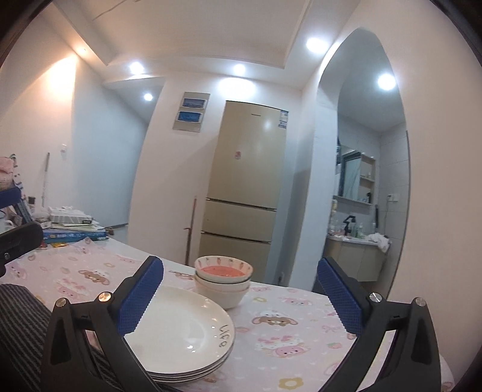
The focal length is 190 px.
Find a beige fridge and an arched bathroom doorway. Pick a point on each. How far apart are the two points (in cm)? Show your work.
Beige fridge: pixel (247, 187), depth ≈ 132.8 cm
Arched bathroom doorway: pixel (361, 193), depth ≈ 187.5 cm
Gap across the image ≈ 140.1 cm
Depth gap = 187.5 − 132.8 = 54.7 cm
Distance = √(gap across the image² + depth gap²) = √(140.1² + 54.7²) = 150.4 cm
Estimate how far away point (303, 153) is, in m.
1.666
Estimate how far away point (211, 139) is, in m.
1.821
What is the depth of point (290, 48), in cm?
124.9
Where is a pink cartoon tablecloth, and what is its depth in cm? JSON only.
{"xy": [289, 326], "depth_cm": 30.4}
